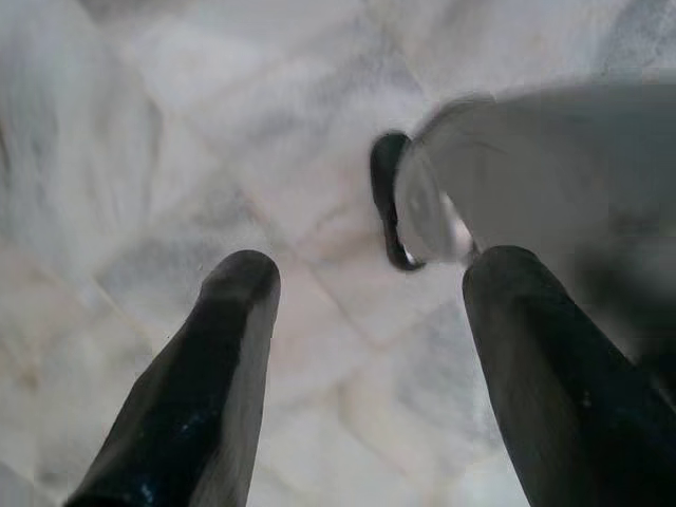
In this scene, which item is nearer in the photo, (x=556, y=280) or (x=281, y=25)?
(x=556, y=280)

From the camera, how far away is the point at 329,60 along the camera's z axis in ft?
1.772

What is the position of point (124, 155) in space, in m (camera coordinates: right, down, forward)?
(-0.292, -0.137, 0.563)

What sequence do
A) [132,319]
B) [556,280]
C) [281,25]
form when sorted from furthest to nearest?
1. [132,319]
2. [281,25]
3. [556,280]

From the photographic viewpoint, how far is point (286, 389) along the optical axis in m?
0.632

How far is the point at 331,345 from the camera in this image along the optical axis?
2.027ft

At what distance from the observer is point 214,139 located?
1.835ft

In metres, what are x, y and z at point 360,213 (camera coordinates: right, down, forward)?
(0.026, -0.059, 0.578)

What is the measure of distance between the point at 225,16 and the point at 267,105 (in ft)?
0.392

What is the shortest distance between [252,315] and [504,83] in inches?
22.53

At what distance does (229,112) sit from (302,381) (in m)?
0.392

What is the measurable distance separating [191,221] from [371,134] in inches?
10.64

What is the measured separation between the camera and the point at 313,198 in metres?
0.574

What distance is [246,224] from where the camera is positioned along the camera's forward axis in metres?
0.581

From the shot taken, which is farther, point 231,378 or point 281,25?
point 281,25

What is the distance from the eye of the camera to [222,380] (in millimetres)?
60

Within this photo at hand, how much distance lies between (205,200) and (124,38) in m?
0.226

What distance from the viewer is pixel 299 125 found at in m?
0.555

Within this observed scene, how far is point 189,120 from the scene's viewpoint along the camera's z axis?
55.4 cm

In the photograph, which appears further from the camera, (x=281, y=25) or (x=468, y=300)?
(x=281, y=25)

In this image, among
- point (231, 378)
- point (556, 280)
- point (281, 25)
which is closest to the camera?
point (231, 378)

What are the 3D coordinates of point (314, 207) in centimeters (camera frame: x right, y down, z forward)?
(-3.7, -6.8, 57.7)

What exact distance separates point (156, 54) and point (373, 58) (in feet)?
0.912
